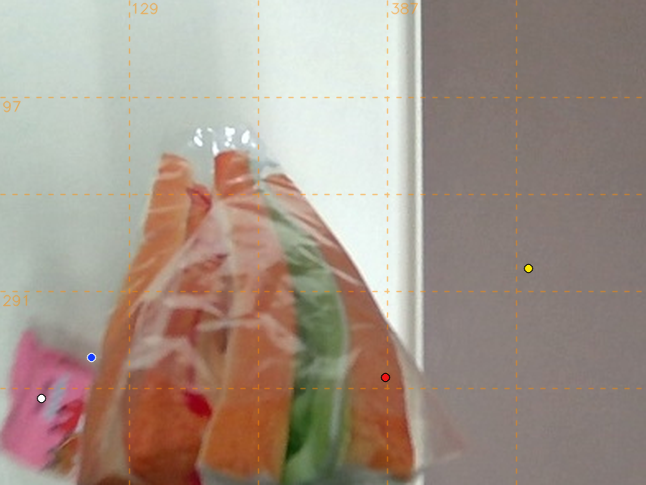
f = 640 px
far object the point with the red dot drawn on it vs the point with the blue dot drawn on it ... the point with the blue dot drawn on it
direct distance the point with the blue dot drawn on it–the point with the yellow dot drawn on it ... 9.1in
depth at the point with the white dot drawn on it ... 11.0in
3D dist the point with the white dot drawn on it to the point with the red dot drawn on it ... 8.9in
